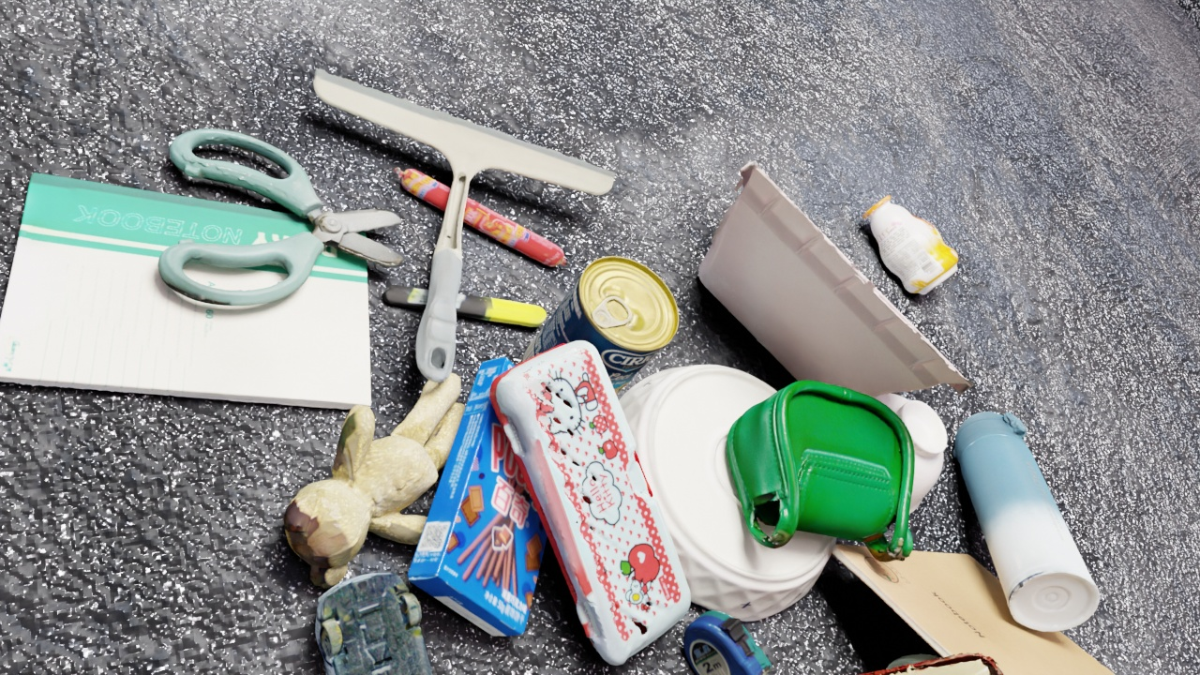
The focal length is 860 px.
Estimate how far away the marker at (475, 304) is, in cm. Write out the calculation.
Edges: (383, 294), (546, 318)
True span across the view ≈ 12.3 cm
Apparent span = √((546 − 383)² + (318 − 294)²) = 165 px
Distance from the camera = focal length × true span / apparent span = 860 × 12.3 / 165 = 64.1 cm
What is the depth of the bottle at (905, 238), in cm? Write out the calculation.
Edges: (873, 204), (941, 283)
True span across the view ≈ 11.1 cm
Apparent span = √((941 − 873)² + (283 − 204)²) = 104 px
Distance from the camera = focal length × true span / apparent span = 860 × 11.1 / 104 = 91.8 cm
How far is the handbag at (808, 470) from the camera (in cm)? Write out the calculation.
Edges: (727, 463), (914, 463)
True span across the view ≈ 13.6 cm
Apparent span = 914 − 727 = 187 px
Distance from the camera = focal length × true span / apparent span = 860 × 13.6 / 187 = 62.5 cm
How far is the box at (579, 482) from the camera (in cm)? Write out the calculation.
Edges: (538, 354), (654, 641)
True span across the view ≈ 19.9 cm
Apparent span = √((654 − 538)² + (641 − 354)²) = 310 px
Distance from the camera = focal length × true span / apparent span = 860 × 19.9 / 310 = 55.2 cm
